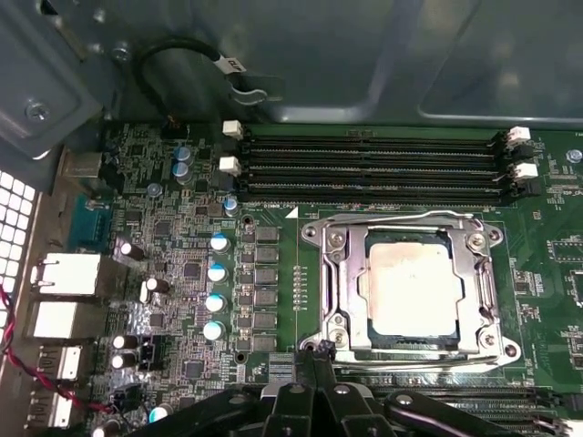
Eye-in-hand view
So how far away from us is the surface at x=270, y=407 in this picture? 9.7 centimetres
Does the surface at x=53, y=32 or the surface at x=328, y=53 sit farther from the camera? the surface at x=328, y=53
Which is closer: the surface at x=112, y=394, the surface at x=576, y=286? the surface at x=112, y=394
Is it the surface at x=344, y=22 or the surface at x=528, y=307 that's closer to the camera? the surface at x=344, y=22
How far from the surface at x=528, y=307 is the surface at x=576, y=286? 2.8 centimetres
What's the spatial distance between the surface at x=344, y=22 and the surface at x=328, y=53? 1.8 centimetres
